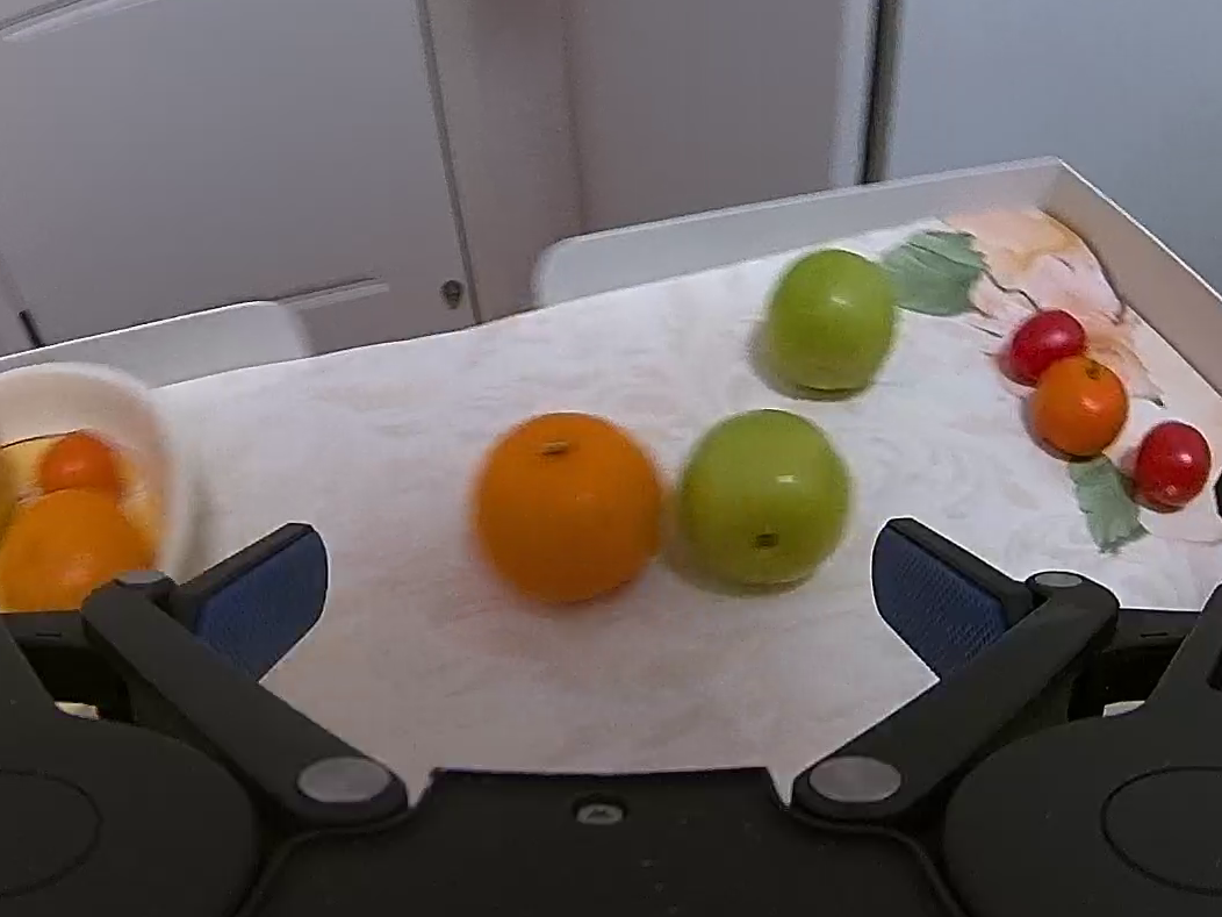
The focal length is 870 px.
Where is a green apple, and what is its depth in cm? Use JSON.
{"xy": [763, 501], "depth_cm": 24.5}
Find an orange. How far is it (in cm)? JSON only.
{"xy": [569, 495], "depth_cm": 24.8}
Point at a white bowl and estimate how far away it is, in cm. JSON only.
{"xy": [54, 396], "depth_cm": 32.0}
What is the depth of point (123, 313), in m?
1.262
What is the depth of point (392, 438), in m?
0.327
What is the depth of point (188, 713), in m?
0.067
